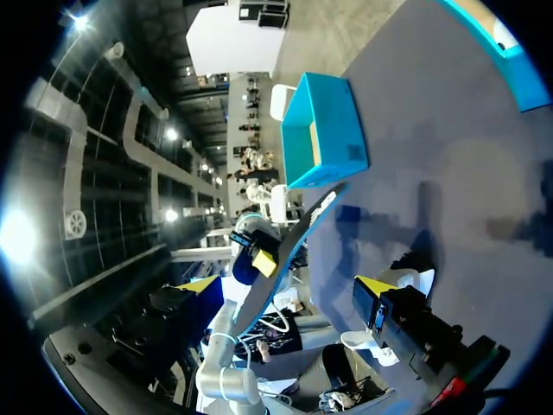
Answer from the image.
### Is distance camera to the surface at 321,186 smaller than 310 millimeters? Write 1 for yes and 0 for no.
0

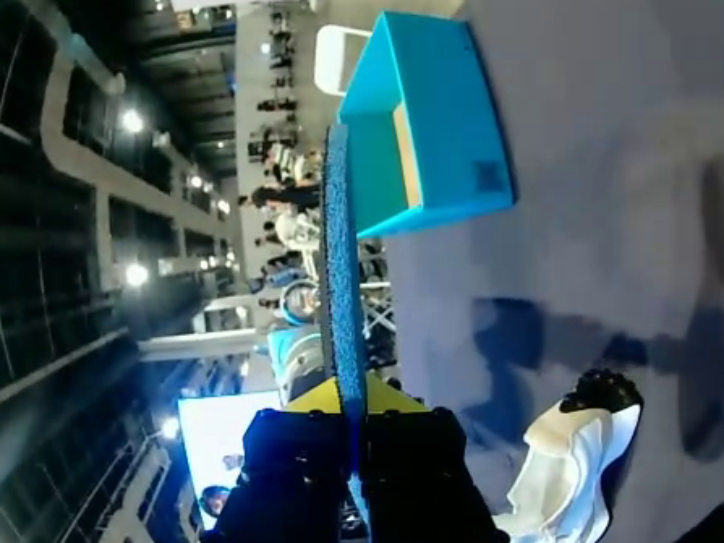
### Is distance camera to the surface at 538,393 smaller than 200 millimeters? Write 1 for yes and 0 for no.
0

